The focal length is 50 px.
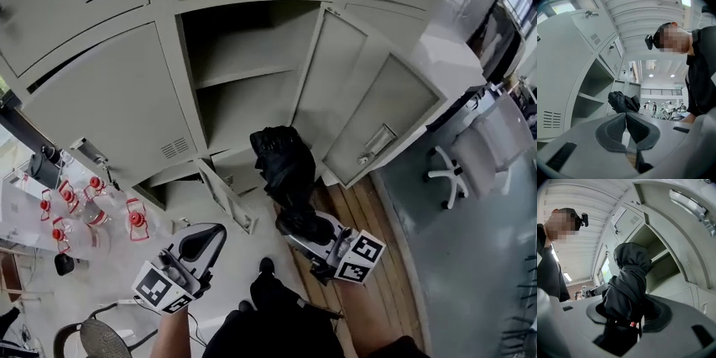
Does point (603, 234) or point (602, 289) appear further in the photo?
point (603, 234)

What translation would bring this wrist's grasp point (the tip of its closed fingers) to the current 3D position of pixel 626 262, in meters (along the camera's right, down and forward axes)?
(-0.003, -0.064, 0.002)

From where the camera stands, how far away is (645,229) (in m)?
0.326

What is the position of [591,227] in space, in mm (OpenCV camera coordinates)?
(-1119, -1269, 1258)

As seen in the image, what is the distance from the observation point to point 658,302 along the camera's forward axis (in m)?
0.066

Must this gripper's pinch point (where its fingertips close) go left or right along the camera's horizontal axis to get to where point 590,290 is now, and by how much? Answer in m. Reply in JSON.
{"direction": "left", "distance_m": 0.171}

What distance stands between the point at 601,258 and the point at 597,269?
3.788ft

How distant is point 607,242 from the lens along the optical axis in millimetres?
652

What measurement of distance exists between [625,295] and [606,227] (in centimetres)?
190.4

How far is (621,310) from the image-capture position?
0.074 m

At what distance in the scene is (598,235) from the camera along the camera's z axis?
5.429 ft

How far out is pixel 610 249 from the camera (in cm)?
60.7

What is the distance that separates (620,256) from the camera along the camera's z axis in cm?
11.2

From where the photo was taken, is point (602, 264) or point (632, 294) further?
point (602, 264)

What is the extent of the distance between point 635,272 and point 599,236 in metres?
2.232

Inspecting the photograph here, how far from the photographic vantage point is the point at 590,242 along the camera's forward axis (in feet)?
5.582

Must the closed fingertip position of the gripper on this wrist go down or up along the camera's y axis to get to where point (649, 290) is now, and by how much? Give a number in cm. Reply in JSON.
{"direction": "down", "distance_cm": 11.4}

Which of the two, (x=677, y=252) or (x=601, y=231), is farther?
(x=601, y=231)

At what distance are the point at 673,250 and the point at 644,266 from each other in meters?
0.234

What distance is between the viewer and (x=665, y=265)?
55.4cm

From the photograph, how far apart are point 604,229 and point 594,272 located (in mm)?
2861

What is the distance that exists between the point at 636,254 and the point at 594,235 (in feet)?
7.167

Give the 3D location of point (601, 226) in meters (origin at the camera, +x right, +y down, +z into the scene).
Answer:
(-0.839, -1.372, 1.397)

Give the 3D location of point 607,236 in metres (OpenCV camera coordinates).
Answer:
(-0.257, -0.420, 0.633)

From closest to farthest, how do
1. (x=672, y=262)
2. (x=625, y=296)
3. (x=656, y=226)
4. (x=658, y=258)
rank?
(x=625, y=296), (x=656, y=226), (x=658, y=258), (x=672, y=262)

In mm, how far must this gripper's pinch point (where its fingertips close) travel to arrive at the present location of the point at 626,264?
61

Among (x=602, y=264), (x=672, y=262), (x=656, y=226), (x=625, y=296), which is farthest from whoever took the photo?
(x=602, y=264)
